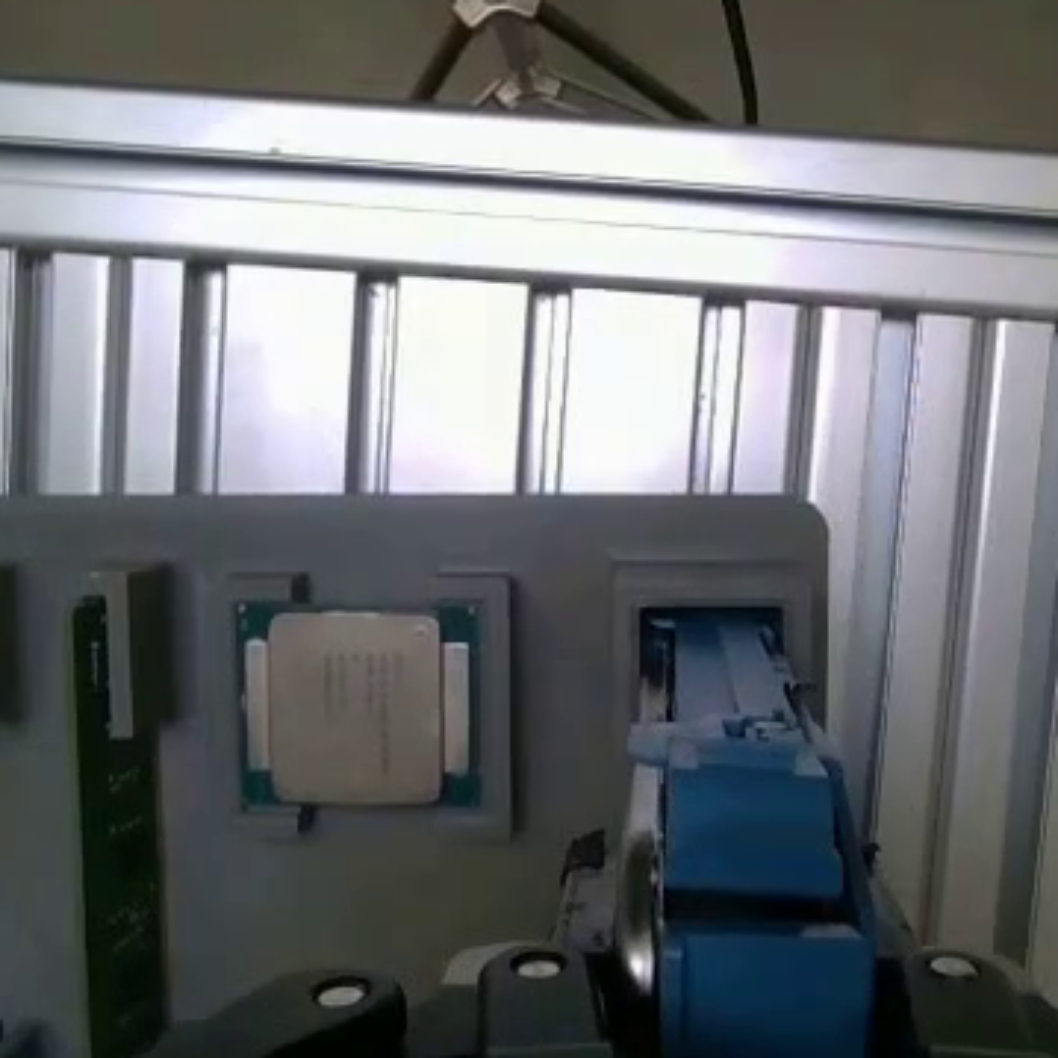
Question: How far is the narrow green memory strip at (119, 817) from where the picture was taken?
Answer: about 10.1 inches

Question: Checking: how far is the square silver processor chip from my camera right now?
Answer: about 10.0 inches

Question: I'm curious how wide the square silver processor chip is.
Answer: about 1.5 inches

